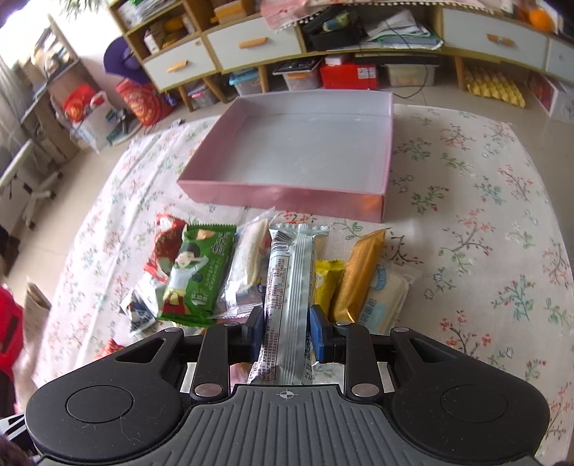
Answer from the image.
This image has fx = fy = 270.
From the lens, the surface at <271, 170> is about 13.5in away.
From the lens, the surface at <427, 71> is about 30.5in away.
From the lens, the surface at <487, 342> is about 6.8in away.
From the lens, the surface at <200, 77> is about 39.6in away.
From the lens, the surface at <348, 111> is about 13.8in away.
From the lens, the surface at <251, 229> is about 10.6in away.
